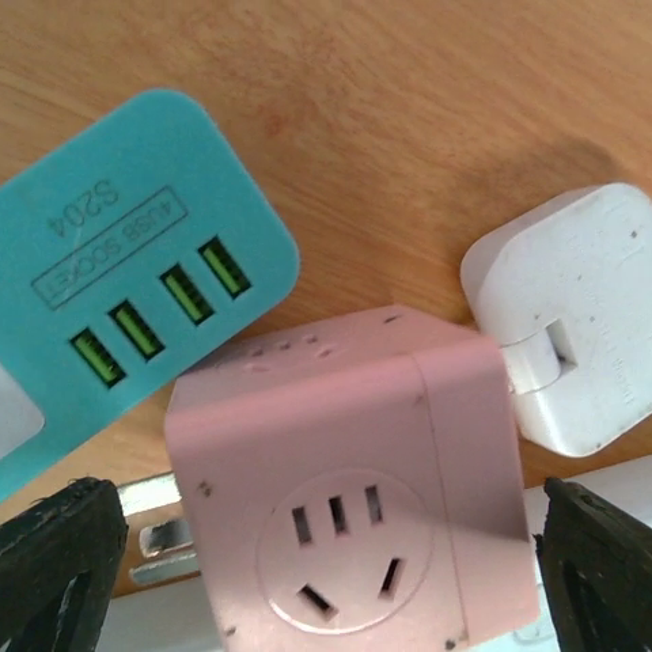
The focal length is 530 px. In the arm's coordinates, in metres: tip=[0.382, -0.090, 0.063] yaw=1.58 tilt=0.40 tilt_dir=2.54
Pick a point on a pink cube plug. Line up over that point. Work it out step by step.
Pink cube plug: pixel (349, 476)
Going straight down, the gripper lands at: (327, 510)
Offset right in the picture ≈ 0.002 m
Offset up in the picture ≈ 0.009 m
Picture right, in the arm's axes = (cos(yaw), sin(yaw)) = (cos(1.58), sin(1.58)) = (-0.009, 1.000)
Picture up, in the arm's axes = (-sin(yaw), cos(yaw)) = (-1.000, -0.009)
Move = offset right * picture right + offset up * picture up = 0.002 * (-0.009, 1.000) + 0.009 * (-1.000, -0.009) = (-0.009, 0.002) m
Target = tip + move = (0.382, -0.090) + (-0.009, 0.002) = (0.373, -0.088) m
Distance to move = sqrt((-0.009)^2 + 0.002^2) = 0.009 m
Lined up to begin with (within 0.02 m)? 0.009 < 0.02, so yes
